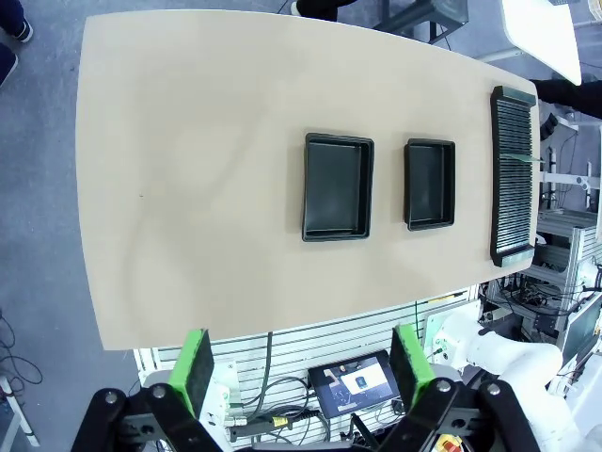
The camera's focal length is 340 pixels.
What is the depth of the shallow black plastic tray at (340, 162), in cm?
62.7
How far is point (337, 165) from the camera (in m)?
0.626
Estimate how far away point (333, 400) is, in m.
0.794
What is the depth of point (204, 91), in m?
0.516
